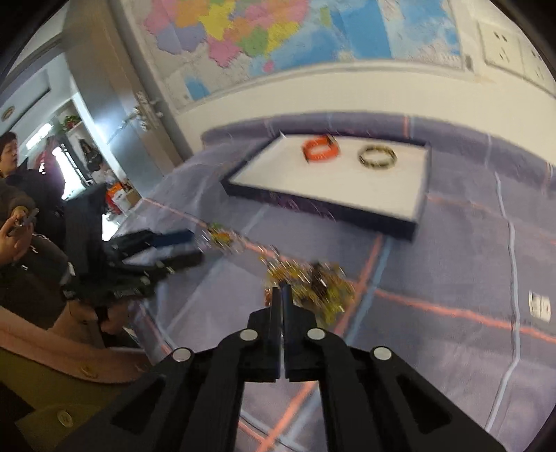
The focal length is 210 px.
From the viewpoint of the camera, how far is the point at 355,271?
0.193 m

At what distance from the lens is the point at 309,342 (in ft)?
0.233

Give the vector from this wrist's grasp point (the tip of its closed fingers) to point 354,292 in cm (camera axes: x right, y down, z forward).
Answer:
(6.6, 1.0, 4.9)

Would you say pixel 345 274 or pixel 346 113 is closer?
pixel 345 274

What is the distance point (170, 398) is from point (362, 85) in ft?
1.552

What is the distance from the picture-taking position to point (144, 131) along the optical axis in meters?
0.623

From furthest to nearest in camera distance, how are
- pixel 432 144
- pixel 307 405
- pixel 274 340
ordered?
pixel 432 144, pixel 307 405, pixel 274 340

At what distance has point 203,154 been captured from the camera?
546 millimetres

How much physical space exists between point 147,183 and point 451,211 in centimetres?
128.9

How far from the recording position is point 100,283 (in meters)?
0.140

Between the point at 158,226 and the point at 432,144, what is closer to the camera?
the point at 432,144

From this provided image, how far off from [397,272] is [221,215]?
0.840ft

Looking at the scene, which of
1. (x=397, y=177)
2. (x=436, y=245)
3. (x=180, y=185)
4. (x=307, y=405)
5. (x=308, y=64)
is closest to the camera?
(x=307, y=405)

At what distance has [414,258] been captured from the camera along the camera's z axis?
0.177 meters

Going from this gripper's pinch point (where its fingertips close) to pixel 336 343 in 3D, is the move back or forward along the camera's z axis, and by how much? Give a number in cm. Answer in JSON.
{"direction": "back", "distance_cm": 6.1}

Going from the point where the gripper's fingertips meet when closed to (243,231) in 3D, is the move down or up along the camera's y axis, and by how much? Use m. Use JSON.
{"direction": "up", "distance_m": 0.049}

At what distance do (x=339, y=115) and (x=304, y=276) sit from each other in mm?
356

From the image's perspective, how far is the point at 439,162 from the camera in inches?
9.76

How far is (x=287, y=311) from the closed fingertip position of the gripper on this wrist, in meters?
0.038

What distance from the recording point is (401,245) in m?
0.192

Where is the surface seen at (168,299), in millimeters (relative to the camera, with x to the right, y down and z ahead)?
(-142, 75, 240)

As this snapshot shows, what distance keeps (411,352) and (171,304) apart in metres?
0.261

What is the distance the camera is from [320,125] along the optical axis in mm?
407

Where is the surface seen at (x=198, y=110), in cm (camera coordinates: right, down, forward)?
(-28.3, -45.5, 60.5)

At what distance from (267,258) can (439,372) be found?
0.207 m

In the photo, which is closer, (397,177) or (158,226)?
(397,177)

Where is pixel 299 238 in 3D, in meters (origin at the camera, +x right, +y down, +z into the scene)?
(0.023, -0.002, 0.242)
